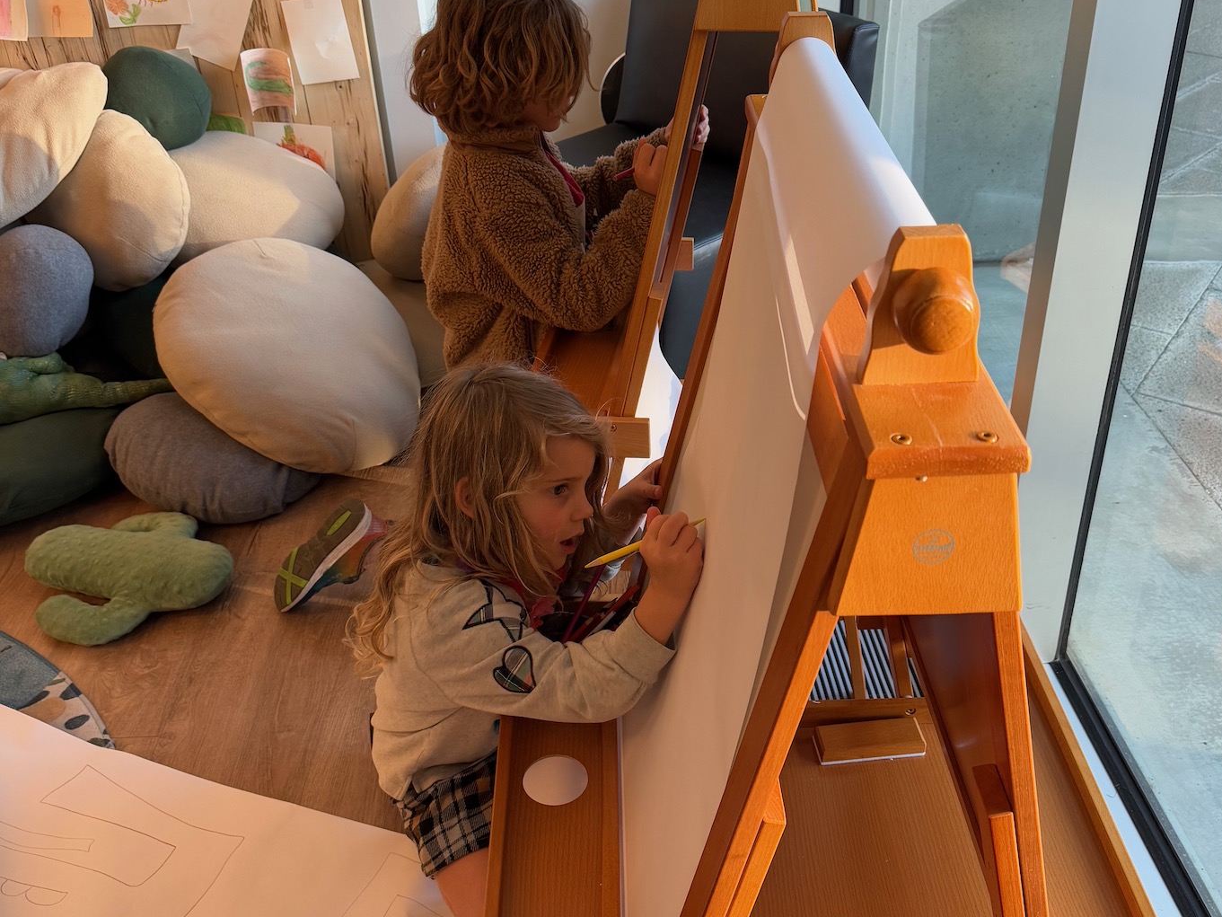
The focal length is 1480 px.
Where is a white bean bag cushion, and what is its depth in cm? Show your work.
Pixel: (291, 353)
Opposite edges: (169, 281), (409, 428)
Apparent span = √((409 - 169)² + (428 - 281)²) = 281 px
True span ≈ 57.8 cm
Depth = focal length × true span / apparent span = 1480 × 57.8 / 281 = 304.4 cm
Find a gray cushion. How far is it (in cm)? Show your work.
Pixel: (197, 464)
Opposite edges: (109, 432), (296, 500)
Apparent span = √((296 - 109)² + (500 - 432)²) = 199 px
True span ≈ 39.4 cm
Depth = focal length × true span / apparent span = 1480 × 39.4 / 199 = 293.0 cm
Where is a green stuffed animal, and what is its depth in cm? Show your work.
Pixel: (122, 574)
Opposite edges: (38, 581), (228, 554)
Apparent span = √((228 - 38)² + (581 - 554)²) = 192 px
True span ≈ 35.4 cm
Depth = focal length × true span / apparent span = 1480 × 35.4 / 192 = 272.9 cm
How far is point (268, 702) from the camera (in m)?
2.499
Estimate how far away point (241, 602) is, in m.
2.759
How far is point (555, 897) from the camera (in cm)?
148.6
